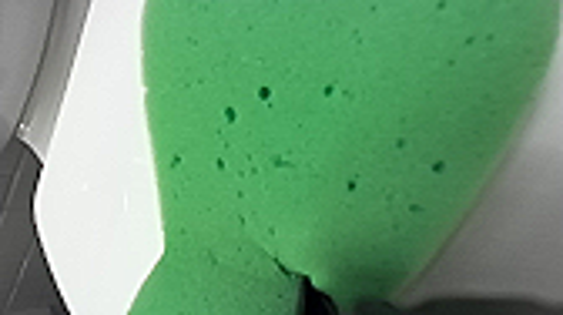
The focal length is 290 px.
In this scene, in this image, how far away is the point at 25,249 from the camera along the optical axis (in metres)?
0.69

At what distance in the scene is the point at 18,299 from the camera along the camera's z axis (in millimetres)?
728
